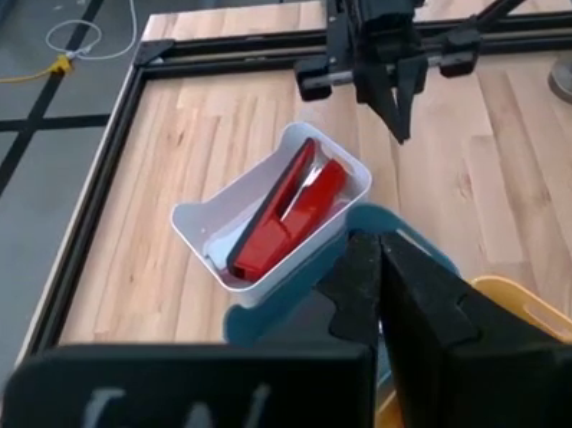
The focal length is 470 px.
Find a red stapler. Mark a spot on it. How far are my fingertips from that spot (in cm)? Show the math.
Where the fingertips would meet: at (380, 255), depth ~ 11.0 cm
Red stapler: at (296, 204), depth ~ 51.1 cm
Ahead = object depth - fingertip depth = 51.1 - 11.0 = 40.1 cm
Right of the fingertips ~ -5.5 cm
Down from the fingertips ~ 1.4 cm
Distance = sqrt(ahead**2 + right**2 + down**2) = sqrt(40.1**2 + (-5.5)**2 + 1.4**2) = 40.5 cm
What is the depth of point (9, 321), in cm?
143.4
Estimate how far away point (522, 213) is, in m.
0.56
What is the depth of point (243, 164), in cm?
64.2
